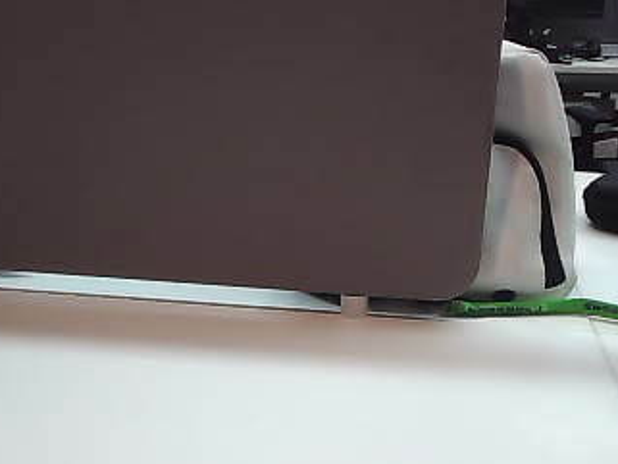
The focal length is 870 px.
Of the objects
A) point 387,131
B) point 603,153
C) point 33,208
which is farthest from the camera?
point 603,153

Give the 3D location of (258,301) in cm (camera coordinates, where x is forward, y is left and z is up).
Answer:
(76.6, 4.4, -6.1)

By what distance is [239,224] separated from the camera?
723 mm

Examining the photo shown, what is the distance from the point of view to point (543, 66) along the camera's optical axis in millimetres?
743

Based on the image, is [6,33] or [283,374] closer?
[283,374]

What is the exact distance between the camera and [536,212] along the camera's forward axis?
0.759m

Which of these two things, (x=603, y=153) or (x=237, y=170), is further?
(x=603, y=153)

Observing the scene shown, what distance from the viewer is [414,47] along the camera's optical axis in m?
0.664

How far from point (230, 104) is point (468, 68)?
18.4cm

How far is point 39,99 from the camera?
2.350 ft

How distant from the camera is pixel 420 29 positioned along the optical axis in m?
0.660

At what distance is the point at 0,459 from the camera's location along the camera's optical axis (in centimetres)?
49.7

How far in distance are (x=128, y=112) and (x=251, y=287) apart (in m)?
0.187

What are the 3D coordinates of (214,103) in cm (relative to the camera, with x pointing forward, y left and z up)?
(69.7, 7.3, 10.0)

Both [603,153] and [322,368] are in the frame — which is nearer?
[322,368]

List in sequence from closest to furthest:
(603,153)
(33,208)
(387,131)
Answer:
(387,131) < (33,208) < (603,153)

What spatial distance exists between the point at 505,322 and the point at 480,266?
2.16 inches

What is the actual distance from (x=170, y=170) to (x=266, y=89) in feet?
0.340

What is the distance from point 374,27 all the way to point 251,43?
0.094 m

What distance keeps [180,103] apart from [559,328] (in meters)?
0.357

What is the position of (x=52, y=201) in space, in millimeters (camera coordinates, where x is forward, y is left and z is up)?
(741, 214, 25)

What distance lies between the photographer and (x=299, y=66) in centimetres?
67.9

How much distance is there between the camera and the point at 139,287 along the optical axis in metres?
0.792
